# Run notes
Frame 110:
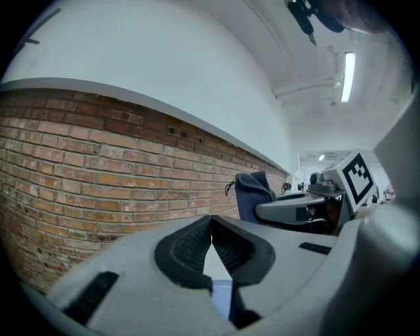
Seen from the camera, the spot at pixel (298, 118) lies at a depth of 2.247 metres.
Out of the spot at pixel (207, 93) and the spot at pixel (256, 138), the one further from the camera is the spot at pixel (256, 138).
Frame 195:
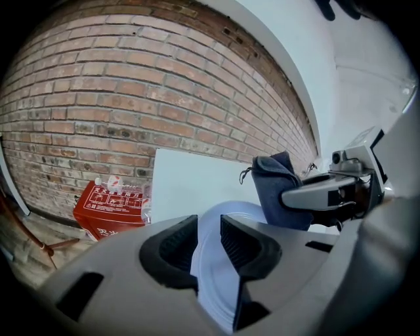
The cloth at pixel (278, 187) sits 0.121 metres from the camera.
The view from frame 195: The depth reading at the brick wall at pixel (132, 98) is 0.264 metres.
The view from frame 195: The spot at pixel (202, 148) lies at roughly 0.496 metres from the camera.
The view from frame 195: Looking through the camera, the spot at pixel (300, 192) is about 0.095 metres away.
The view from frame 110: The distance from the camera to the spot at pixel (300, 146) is 2.408 metres.
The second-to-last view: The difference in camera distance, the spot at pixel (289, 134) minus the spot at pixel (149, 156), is 1.868 metres.
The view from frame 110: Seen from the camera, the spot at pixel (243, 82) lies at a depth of 0.747 metres.
